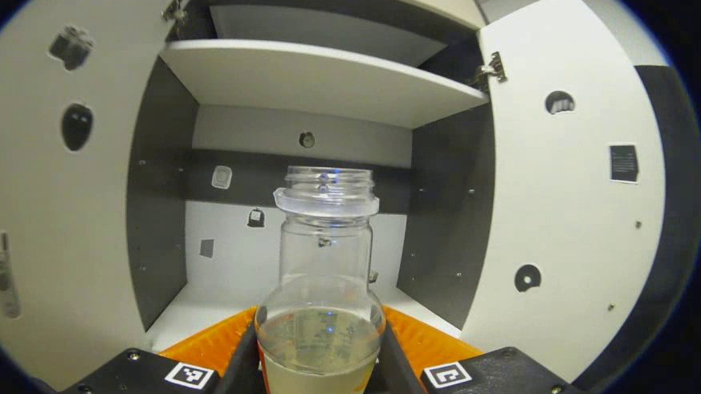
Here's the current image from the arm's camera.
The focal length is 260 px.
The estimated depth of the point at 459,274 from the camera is 15.0 inches.
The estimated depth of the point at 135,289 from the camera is 8.4 inches.
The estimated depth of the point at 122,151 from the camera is 6.7 inches.
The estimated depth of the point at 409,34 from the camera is 15.2 inches.
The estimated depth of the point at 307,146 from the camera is 19.5 inches.
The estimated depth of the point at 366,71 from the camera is 12.1 inches.
